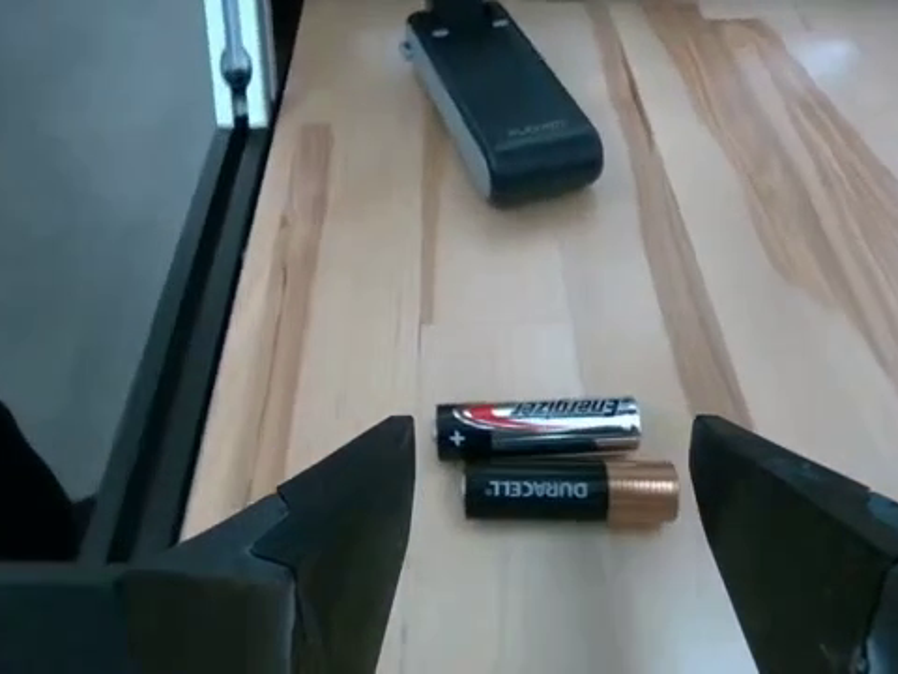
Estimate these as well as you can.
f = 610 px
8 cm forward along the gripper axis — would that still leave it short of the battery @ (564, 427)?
no

